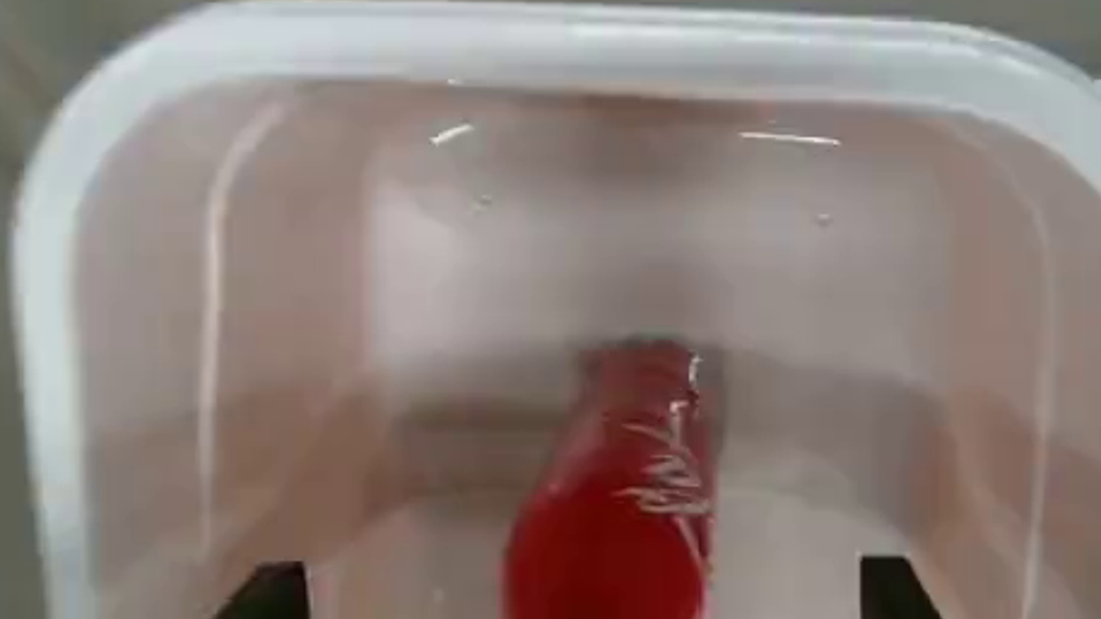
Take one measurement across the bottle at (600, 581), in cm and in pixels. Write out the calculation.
Actual size ≈ 4.7 cm
Endpoints: (503, 564), (703, 600)
Apparent size = sqrt((703 - 503)^2 + (600 - 564)^2) = 203 px
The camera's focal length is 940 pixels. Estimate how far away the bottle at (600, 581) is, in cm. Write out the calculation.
Depth = focal length * actual size / apparent size = 940 * 4.7 / 203 = 21.8 cm
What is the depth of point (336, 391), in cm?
31.2
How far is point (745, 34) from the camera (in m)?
0.17
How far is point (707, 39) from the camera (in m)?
0.17
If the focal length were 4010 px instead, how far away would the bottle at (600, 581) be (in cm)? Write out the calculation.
Depth = focal length * actual size / apparent size = 4010 * 4.7 / 203 = 92.8 cm
